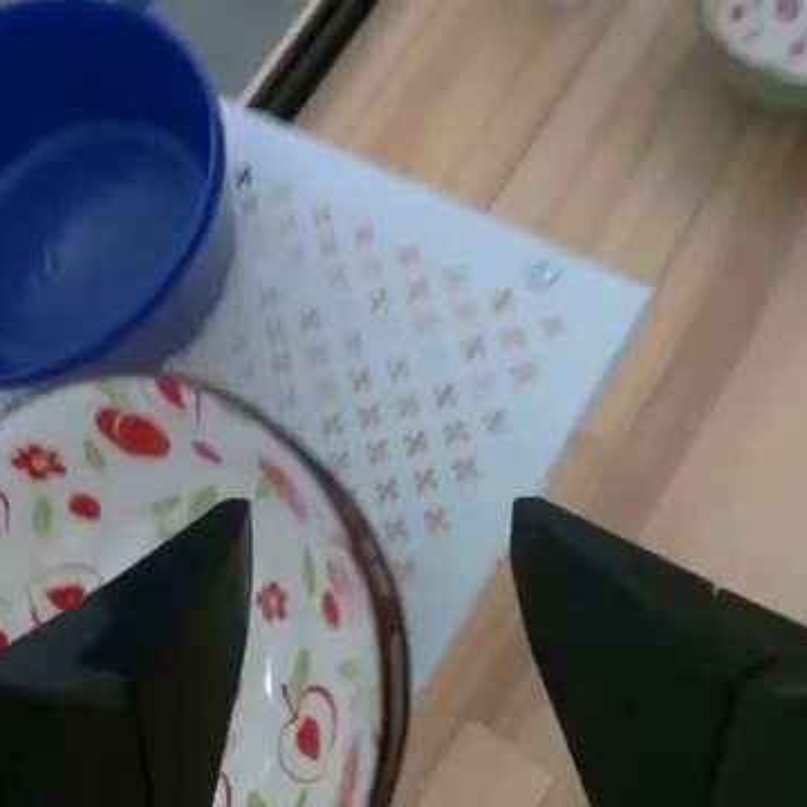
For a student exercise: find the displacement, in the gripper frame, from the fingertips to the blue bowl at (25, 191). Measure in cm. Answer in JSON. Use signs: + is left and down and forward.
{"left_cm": 11.2, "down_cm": -4.1, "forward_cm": 16.1}
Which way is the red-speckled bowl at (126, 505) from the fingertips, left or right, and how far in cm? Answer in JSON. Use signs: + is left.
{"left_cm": 6.1}
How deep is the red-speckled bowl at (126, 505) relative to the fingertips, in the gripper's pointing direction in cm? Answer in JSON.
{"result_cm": 7.3}
